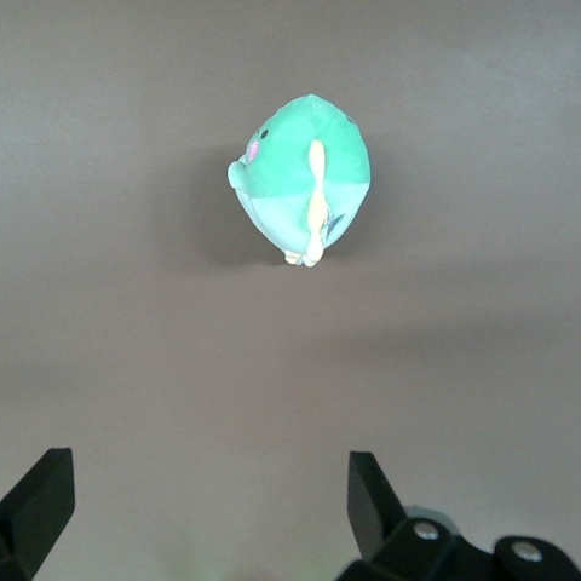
For the plush, the width is 4.5 in.
